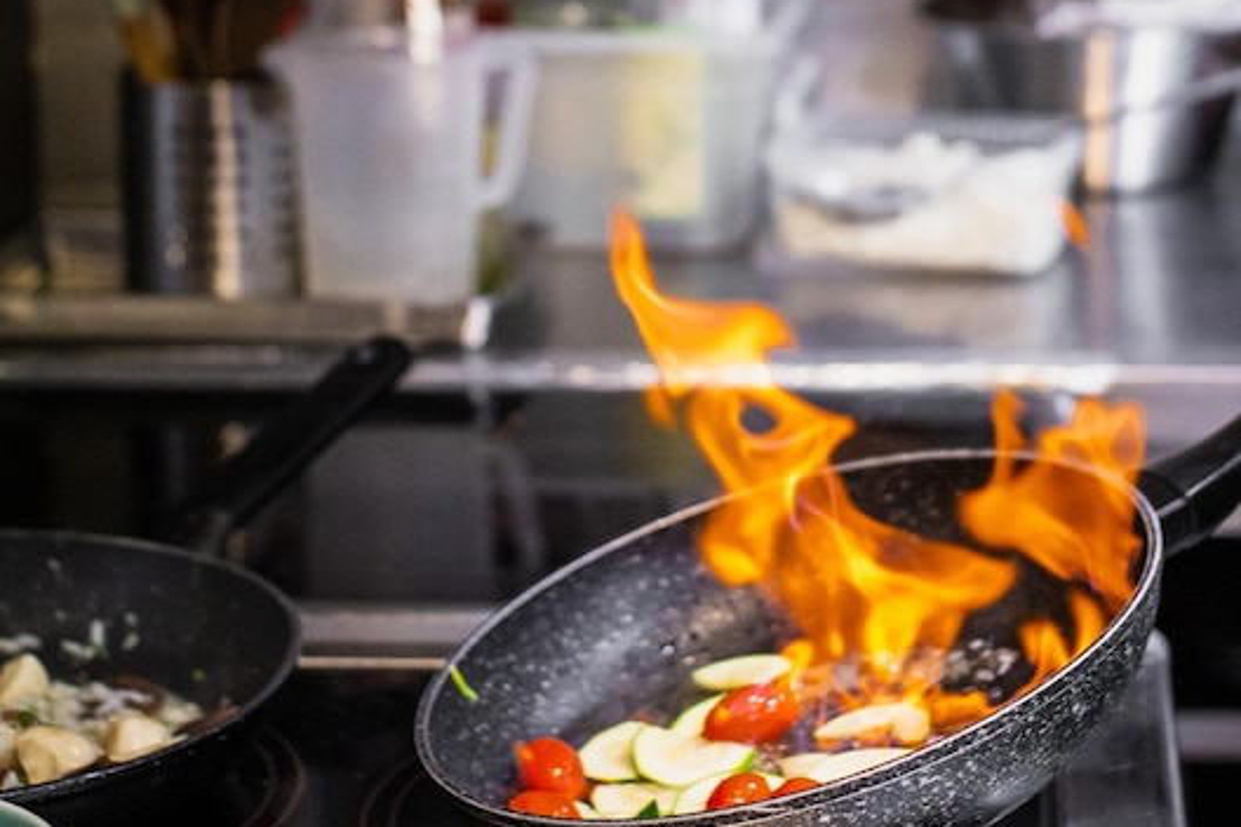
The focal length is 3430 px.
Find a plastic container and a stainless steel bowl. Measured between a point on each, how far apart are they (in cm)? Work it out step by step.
Plastic container: at (656, 128), depth: about 228.4 cm
Stainless steel bowl: at (1089, 71), depth: about 240.3 cm
Offset across the image: about 30.3 cm
Depth offset = 240.3 - 228.4 = 11.9 cm
Straight-line distance = sqrt(offset across the image^2 + depth offset^2) = sqrt(30.3^2 + 11.9^2) = 32.6 cm
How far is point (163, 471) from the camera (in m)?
2.00
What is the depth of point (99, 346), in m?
2.14
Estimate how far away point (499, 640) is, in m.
1.63
